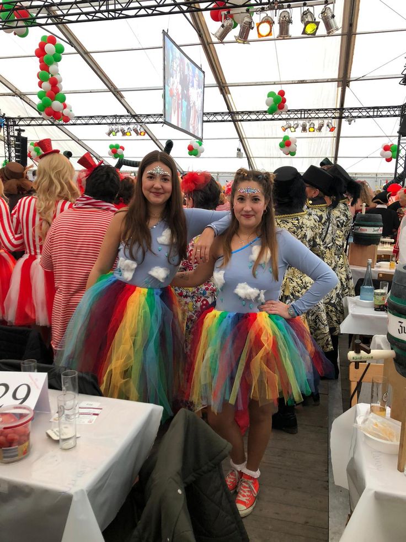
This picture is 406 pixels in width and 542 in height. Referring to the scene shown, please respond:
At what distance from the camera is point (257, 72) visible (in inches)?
446

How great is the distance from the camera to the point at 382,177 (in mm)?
17344

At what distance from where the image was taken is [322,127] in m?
13.0

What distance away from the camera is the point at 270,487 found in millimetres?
2299

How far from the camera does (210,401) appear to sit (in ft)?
6.41

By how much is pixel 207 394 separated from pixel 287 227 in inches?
56.6

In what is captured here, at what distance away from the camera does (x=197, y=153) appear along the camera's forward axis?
14109 millimetres

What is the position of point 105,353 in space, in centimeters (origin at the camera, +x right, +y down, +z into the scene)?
(-49, 41, 212)

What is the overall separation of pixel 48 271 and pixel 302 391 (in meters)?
2.03

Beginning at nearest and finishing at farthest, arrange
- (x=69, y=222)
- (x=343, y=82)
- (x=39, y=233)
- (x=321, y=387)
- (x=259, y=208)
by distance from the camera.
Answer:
1. (x=259, y=208)
2. (x=69, y=222)
3. (x=39, y=233)
4. (x=321, y=387)
5. (x=343, y=82)

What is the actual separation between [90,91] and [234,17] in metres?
7.40

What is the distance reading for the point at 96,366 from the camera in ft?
6.95

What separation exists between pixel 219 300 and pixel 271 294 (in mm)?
252

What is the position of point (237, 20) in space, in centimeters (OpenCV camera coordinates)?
(57, -411, 699)

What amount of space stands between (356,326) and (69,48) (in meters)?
10.8

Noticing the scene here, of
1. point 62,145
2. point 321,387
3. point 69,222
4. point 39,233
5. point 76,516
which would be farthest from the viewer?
point 62,145

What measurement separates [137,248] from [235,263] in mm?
516

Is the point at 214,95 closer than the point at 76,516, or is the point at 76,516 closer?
the point at 76,516

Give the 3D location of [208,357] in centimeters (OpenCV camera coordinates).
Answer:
(2, 39, 194)

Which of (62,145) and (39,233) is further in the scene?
(62,145)

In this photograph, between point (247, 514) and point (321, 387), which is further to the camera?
point (321, 387)

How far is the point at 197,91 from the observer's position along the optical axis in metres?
8.05

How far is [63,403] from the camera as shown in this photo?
1365 mm
